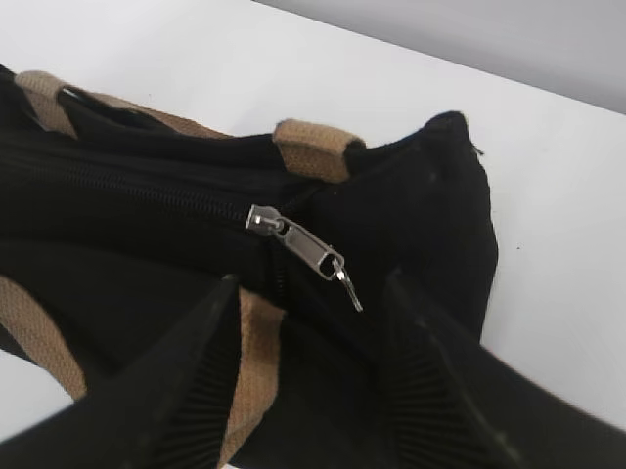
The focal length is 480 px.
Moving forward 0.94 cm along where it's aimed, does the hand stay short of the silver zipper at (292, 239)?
Yes

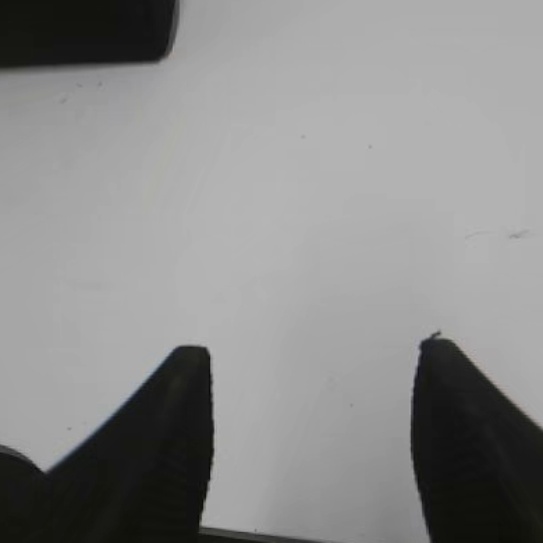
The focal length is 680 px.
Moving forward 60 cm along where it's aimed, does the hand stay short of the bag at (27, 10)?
No

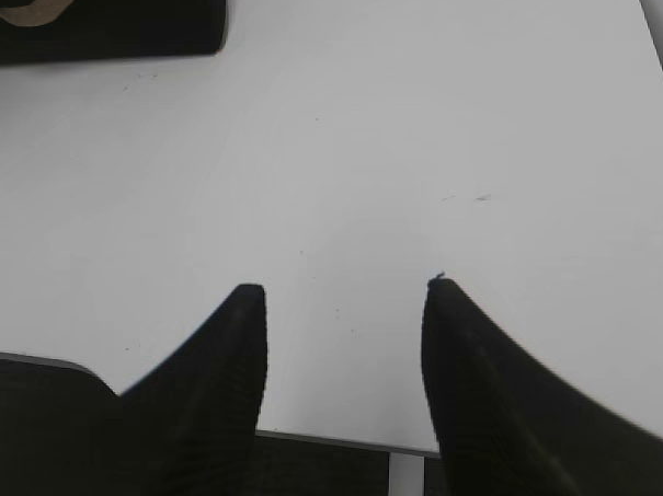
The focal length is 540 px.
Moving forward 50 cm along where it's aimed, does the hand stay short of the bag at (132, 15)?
No

